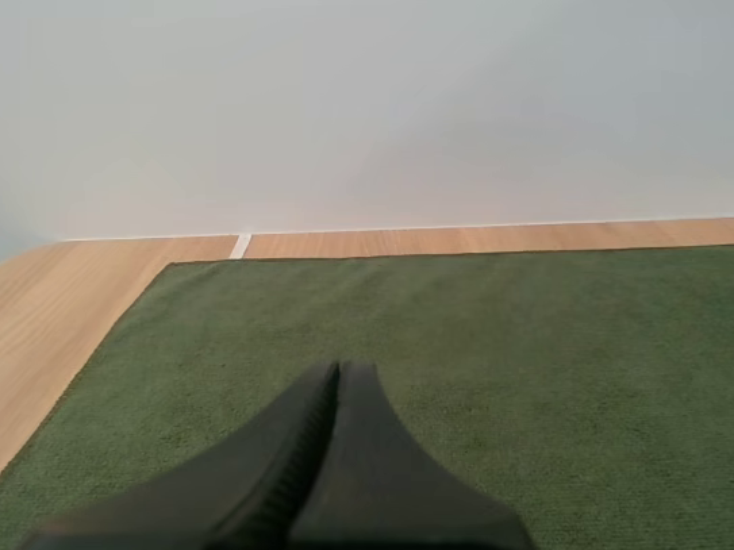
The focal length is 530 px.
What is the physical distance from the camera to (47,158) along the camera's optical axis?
0.473m

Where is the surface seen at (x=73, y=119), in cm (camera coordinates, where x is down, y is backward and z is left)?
(-13.2, -45.2, 24.9)

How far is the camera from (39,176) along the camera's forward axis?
48.4 centimetres

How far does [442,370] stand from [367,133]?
8.76 inches

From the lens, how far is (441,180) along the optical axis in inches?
18.37

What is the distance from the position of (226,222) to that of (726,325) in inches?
16.39

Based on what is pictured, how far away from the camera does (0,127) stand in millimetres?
460

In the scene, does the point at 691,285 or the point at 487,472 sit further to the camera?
the point at 691,285

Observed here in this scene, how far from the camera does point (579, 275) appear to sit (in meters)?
0.403

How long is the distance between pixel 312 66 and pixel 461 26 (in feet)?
0.399

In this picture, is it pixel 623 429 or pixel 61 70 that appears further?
pixel 61 70

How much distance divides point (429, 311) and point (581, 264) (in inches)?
5.49

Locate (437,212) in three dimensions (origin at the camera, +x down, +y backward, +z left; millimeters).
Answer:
(-58, -485, -66)

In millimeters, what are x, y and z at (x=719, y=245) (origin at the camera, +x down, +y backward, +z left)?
(-25, -429, -302)

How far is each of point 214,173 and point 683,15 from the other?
406 mm

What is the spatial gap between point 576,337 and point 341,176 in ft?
0.798

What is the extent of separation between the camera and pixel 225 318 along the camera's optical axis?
39.0 centimetres

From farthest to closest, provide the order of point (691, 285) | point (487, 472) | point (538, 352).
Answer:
point (691, 285), point (538, 352), point (487, 472)

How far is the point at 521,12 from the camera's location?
0.385 meters

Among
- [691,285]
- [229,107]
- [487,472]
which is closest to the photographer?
[487,472]

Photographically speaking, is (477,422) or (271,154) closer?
(477,422)

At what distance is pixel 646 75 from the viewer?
405 mm

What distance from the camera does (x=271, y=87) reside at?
428 mm
